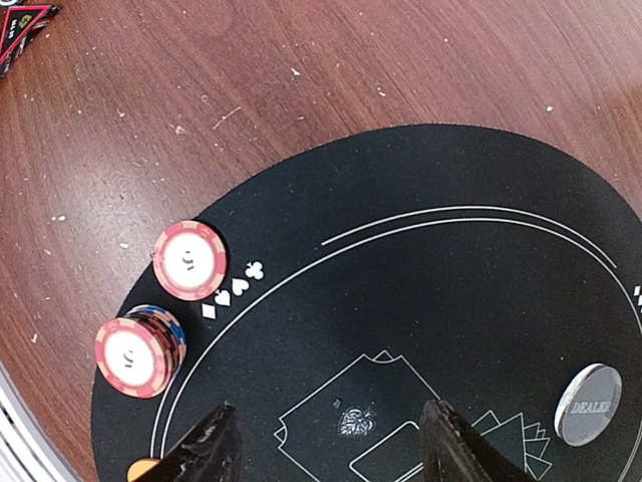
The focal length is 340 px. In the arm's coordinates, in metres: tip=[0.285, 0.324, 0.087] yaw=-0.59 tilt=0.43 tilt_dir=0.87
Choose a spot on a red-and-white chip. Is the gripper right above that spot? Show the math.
Red-and-white chip: pixel (191, 256)
Where the gripper would land: (322, 350)
Error right in the picture ≈ -0.065 m
Error up in the picture ≈ 0.049 m
Picture right, in the arm's axes = (cos(yaw), sin(yaw)) = (cos(-0.59), sin(-0.59)) = (0.831, -0.556)
Picture up, in the arm's axes = (-sin(yaw), cos(yaw)) = (0.556, 0.831)
Move = error right × picture right + error up × picture up = -0.065 × (0.831, -0.556) + 0.049 × (0.556, 0.831) = (-0.027, 0.077) m
New position = tip + move = (0.285, 0.324) + (-0.027, 0.077) = (0.258, 0.401) m
Length of the move = √((-0.027)² + 0.077²) = 0.082 m
Lined up (within 0.02 m)? 0.082 ≥ 0.02, so no
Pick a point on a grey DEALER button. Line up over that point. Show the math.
Grey DEALER button: pixel (589, 402)
Where the gripper would land: (322, 350)
Error right in the picture ≈ 0.180 m
Error up in the picture ≈ -0.058 m
Picture right, in the arm's axes = (cos(yaw), sin(yaw)) = (cos(-0.59), sin(-0.59)) = (0.831, -0.556)
Picture up, in the arm's axes = (-sin(yaw), cos(yaw)) = (0.556, 0.831)
Move = error right × picture right + error up × picture up = 0.180 × (0.831, -0.556) + (-0.058) × (0.556, 0.831) = (0.117, -0.148) m
New position = tip + move = (0.285, 0.324) + (0.117, -0.148) = (0.402, 0.176) m
Length of the move = √(0.117² + (-0.148)²) = 0.189 m
Already lined up (within 0.02 m)? 0.189 ≥ 0.02, so no
